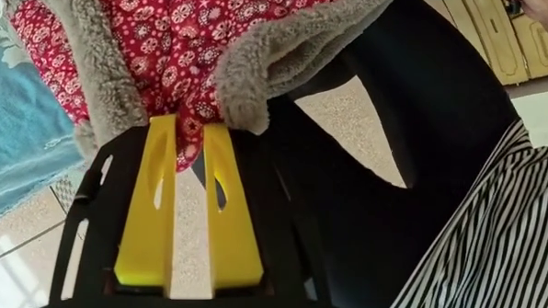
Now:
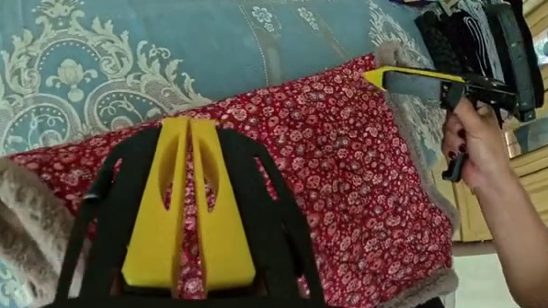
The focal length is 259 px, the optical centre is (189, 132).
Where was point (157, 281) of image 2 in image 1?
on the gripper
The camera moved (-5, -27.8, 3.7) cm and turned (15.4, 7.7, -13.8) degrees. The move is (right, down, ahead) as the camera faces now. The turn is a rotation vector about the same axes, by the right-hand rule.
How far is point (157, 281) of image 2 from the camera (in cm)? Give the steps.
Match in image 1: it moves with the camera, so can't triangulate
Depth ≈ 6.2 cm
